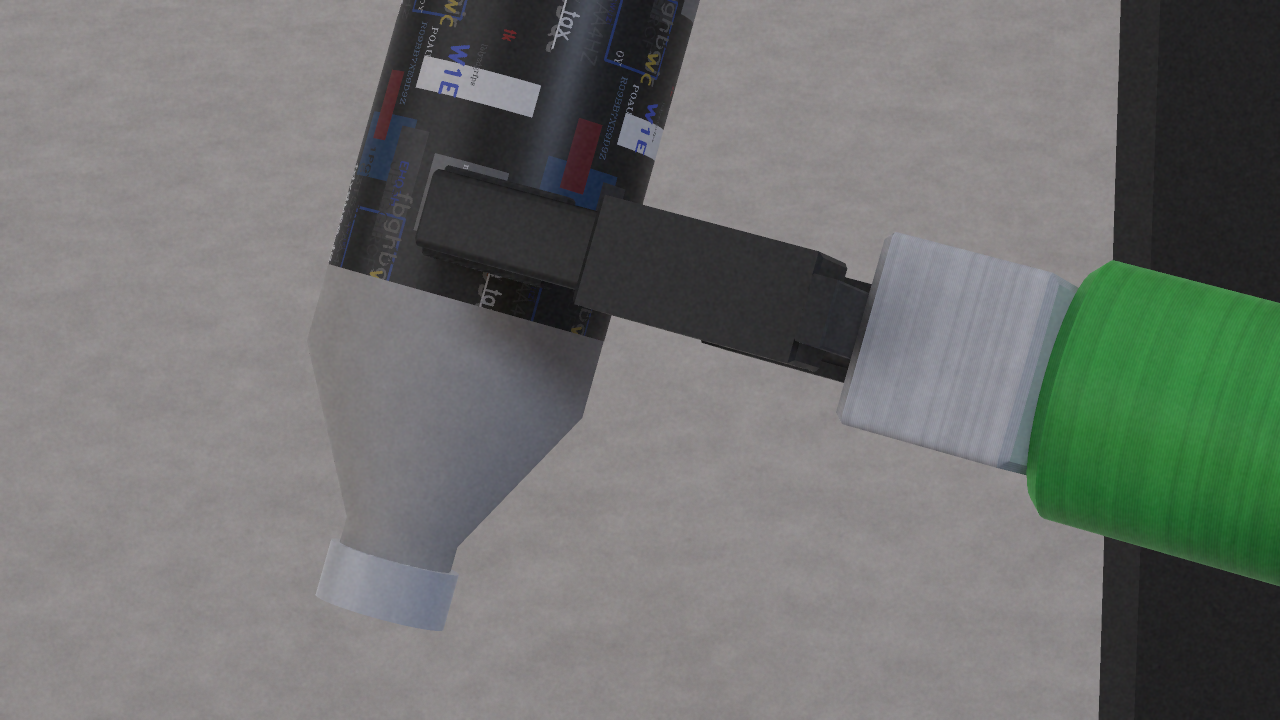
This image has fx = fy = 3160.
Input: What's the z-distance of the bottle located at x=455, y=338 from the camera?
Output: 27 inches
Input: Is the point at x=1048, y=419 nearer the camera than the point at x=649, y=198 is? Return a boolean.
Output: true
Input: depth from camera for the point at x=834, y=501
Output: 117 inches
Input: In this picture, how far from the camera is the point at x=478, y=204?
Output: 26 inches
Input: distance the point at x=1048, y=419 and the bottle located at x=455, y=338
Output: 5 inches
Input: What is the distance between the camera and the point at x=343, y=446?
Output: 28 inches
